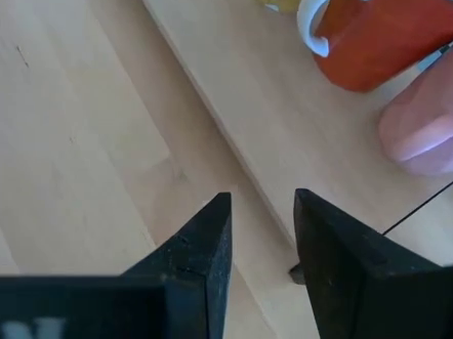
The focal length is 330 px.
Which horizontal and vertical shift centers the end effector on the raised board at pixel (240,103)? No need to be exact.
Answer:
Left by 2mm, up by 1mm.
Distance of the raised board at pixel (240,103) from the lens? No need to be exact.
Answer:
~268mm.
